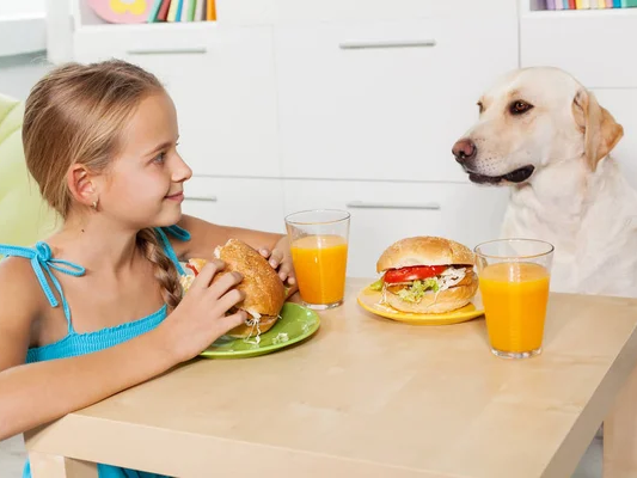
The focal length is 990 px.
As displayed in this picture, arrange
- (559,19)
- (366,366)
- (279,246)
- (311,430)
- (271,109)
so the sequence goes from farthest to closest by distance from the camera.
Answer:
(271,109) → (559,19) → (279,246) → (366,366) → (311,430)

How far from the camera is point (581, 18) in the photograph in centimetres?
258

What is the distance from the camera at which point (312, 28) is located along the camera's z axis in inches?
117

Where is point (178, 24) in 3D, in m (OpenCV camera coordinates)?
(-0.45, -0.69, 3.19)

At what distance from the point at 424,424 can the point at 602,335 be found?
1.16 ft

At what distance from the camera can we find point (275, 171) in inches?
123

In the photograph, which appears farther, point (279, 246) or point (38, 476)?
point (279, 246)

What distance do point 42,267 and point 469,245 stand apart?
171 cm

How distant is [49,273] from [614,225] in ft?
3.98

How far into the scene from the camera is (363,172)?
3.00 metres

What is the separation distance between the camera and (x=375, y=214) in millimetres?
2990

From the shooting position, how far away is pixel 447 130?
9.33 feet

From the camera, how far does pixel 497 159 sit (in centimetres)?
217

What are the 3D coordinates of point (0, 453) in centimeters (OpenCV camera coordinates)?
(-75, 51, 235)

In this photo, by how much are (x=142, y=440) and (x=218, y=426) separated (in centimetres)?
9

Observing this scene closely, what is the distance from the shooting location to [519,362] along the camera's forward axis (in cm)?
116

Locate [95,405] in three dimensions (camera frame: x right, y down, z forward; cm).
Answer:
(-26, 19, 113)

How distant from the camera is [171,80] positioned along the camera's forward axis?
3249mm

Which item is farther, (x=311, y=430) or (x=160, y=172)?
(x=160, y=172)

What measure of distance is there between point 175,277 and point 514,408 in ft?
2.30

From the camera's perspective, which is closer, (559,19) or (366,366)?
(366,366)

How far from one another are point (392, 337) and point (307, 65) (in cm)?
184

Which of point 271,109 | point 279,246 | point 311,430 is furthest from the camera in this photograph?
point 271,109
